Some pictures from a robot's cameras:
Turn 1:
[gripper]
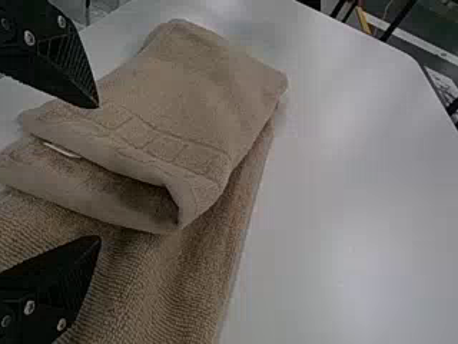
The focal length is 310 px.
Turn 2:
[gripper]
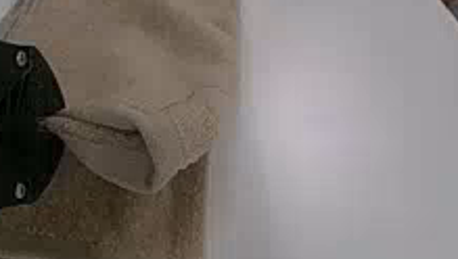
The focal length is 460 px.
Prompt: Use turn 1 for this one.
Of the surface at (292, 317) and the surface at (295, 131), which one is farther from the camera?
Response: The surface at (295, 131)

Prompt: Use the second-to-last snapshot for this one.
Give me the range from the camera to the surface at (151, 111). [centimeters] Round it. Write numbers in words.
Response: Twenty-eight centimetres

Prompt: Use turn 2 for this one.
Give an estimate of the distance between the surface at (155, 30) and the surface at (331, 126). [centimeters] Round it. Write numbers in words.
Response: Sixteen centimetres

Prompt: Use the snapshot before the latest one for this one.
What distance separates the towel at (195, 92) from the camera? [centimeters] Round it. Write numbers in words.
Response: Thirty-one centimetres

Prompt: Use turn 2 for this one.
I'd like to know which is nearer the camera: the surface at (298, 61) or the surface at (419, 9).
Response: The surface at (298, 61)

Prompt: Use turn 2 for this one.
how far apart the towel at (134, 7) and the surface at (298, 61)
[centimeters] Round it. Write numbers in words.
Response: Sixteen centimetres

